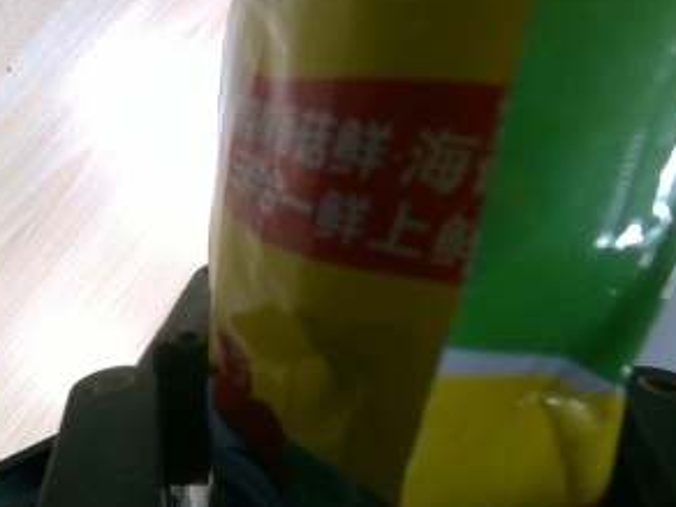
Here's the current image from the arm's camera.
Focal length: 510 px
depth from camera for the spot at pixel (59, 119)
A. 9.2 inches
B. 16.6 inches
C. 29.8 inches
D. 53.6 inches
A
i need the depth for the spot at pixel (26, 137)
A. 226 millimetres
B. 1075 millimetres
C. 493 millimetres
A
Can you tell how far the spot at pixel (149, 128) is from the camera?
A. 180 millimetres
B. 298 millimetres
B
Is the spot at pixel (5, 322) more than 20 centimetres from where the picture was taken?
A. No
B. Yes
B
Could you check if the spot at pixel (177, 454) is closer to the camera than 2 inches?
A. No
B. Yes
A
